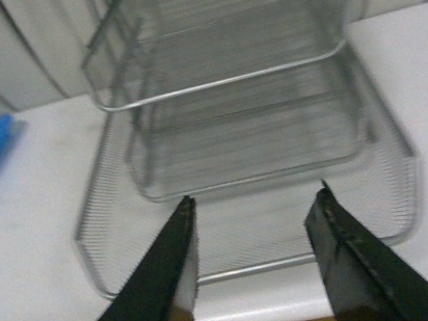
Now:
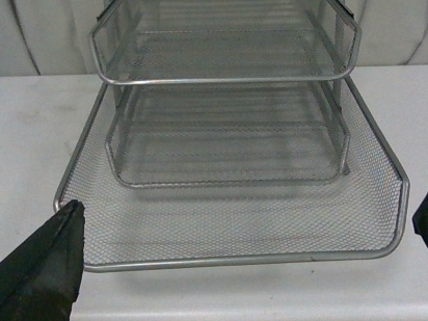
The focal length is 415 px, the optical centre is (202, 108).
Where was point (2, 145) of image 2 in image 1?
[43, 178]
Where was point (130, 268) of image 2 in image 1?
hidden
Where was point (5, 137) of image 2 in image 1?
[45, 169]
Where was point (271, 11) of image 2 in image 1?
out of view
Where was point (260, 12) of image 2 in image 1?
out of view
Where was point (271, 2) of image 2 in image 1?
out of view
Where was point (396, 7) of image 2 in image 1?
out of view
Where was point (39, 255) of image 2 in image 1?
on the gripper
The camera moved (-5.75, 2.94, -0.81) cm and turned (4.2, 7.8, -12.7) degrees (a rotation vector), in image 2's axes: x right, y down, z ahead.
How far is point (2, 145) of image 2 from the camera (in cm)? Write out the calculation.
Match in image 1: (43, 178)
Lens distortion: small
With the camera's turn undone = (43, 178) rotated by (-4.2, -7.8, 12.7) degrees = (-44, 169)
Disparity in x = -44 - 2 = -46 px
Pixels from centre = -44 - 202 = -246 px
Depth = (focal length * move right - pixels from centre * move ahead) / disparity = (415 * (-5.75) - (-246) * (-0.81)) / (-46) = (-2386.25 - 199.26) / (-46) = -2585.51 / (-46) = 56.2 cm
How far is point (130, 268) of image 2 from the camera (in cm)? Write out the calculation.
Match in image 1: hidden, so can't triangulate
Depth by eye ~ 27.7 cm
